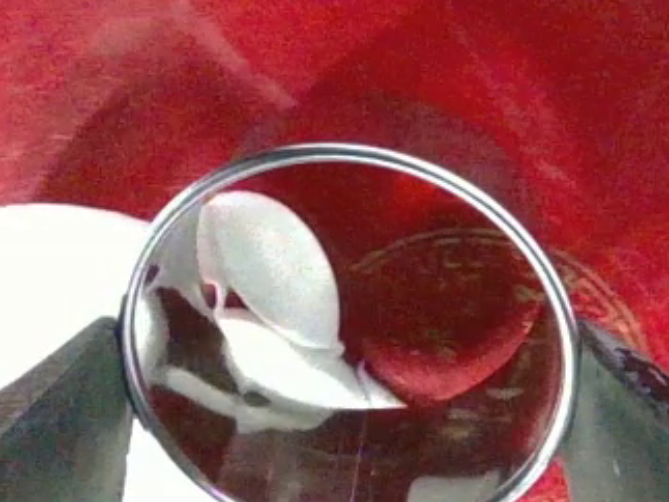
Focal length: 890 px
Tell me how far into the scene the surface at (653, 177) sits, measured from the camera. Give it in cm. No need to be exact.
Around 16 centimetres.

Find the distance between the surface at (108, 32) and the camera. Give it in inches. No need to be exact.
It's 7 inches away.

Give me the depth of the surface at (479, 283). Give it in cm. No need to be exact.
Estimated at 17 centimetres.

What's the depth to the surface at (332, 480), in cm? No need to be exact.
It's about 15 centimetres away.

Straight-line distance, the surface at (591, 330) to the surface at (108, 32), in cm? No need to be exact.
The distance is about 11 centimetres.

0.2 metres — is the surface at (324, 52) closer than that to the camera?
yes

